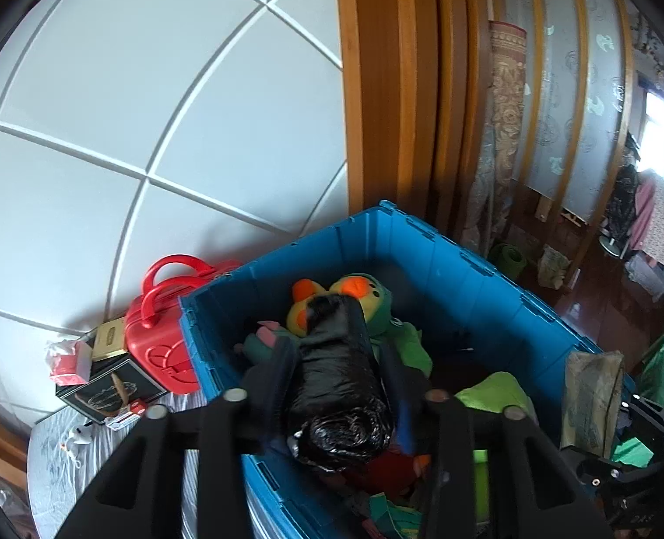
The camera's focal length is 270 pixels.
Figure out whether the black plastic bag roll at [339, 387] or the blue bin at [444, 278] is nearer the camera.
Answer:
black plastic bag roll
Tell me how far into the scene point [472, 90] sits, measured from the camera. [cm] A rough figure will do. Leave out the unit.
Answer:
58
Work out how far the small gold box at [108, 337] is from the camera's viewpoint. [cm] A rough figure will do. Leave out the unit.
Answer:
43
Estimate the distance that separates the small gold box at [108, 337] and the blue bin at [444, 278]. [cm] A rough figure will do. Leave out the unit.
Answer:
70
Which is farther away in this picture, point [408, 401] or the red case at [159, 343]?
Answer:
red case at [159, 343]
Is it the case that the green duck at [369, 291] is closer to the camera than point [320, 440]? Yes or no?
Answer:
No.
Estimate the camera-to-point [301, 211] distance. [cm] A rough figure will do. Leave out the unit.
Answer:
69
